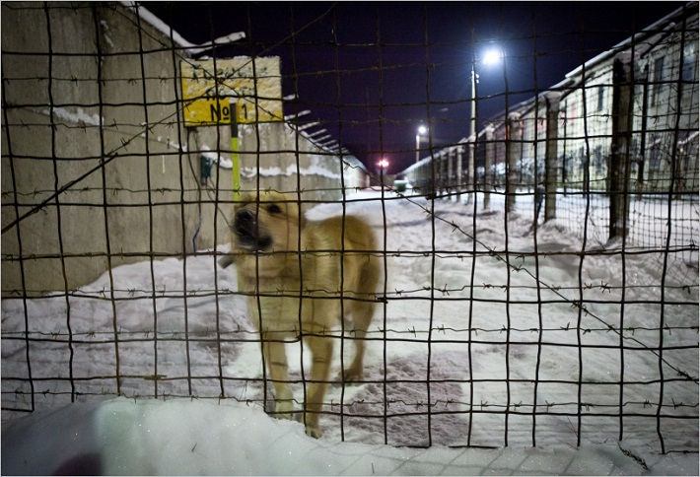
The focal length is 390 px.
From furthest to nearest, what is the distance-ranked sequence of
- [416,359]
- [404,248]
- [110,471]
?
1. [404,248]
2. [416,359]
3. [110,471]

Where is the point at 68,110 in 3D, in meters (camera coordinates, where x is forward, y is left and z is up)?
(4.40, 3.16, 1.43)

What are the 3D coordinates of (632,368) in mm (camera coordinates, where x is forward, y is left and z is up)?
(2959, -2135, -980)

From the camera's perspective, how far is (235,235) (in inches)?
103

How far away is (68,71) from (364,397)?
15.5ft

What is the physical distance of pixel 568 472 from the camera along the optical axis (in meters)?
1.83

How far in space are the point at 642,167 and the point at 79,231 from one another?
7.48m

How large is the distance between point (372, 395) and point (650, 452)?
1.64m

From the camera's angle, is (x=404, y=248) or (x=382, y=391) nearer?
(x=382, y=391)

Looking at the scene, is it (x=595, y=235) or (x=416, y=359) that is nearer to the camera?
(x=416, y=359)

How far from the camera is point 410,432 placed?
2.42 metres

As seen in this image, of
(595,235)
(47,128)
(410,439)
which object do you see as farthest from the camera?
(595,235)

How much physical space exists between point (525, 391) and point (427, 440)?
0.89 m

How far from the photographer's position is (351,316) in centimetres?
412

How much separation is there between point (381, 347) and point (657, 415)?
2.18 m

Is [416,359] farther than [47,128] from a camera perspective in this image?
No

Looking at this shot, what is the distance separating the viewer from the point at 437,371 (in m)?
3.13

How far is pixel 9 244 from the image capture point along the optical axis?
3557mm

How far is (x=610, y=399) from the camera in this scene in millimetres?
2633

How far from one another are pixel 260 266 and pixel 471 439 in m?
1.66

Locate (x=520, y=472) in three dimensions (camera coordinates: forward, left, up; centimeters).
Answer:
(183, -79, -109)

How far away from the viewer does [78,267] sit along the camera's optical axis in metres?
4.51

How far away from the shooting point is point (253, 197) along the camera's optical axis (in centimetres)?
263
